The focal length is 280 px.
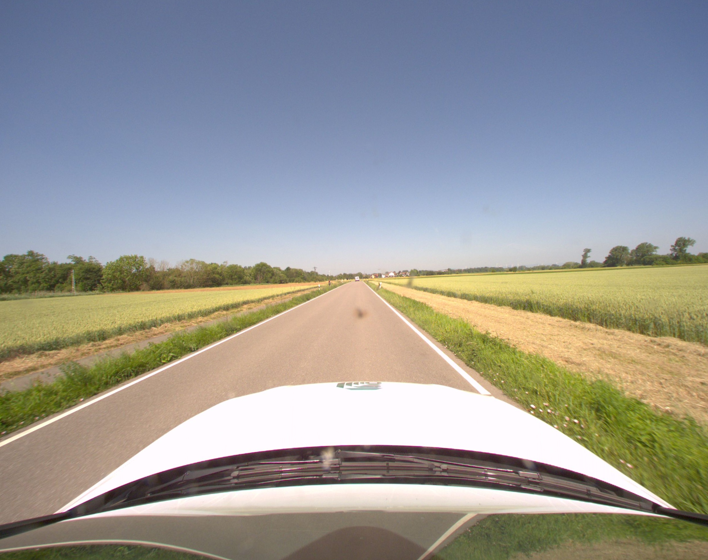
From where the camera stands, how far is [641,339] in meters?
7.68

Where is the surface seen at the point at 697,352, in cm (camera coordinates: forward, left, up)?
(642, -802, -166)

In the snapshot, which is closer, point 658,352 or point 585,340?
point 658,352

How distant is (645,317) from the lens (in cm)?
849

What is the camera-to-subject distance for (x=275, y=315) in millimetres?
12887

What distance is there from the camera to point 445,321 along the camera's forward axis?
780 cm

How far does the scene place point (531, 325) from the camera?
32.8ft

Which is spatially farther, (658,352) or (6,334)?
(6,334)

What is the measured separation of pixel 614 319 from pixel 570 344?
3.48 metres

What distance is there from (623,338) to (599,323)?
2.25m

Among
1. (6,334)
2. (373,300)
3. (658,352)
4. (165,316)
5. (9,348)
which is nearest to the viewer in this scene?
(658,352)

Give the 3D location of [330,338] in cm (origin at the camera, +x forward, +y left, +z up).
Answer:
(704, 61, -147)

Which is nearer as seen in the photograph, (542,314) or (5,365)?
(5,365)

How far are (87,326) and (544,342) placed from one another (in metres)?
16.6

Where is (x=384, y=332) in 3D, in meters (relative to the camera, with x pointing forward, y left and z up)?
(7.75, -0.85, -1.44)

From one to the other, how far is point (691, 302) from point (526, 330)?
533 cm

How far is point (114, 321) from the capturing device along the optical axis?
1239cm

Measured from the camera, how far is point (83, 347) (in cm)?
865

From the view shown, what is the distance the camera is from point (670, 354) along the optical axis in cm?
653

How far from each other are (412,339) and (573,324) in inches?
283

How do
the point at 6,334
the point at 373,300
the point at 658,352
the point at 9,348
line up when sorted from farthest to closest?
the point at 373,300 → the point at 6,334 → the point at 9,348 → the point at 658,352

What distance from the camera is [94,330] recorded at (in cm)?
1001

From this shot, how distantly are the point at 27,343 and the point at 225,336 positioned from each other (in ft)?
18.4
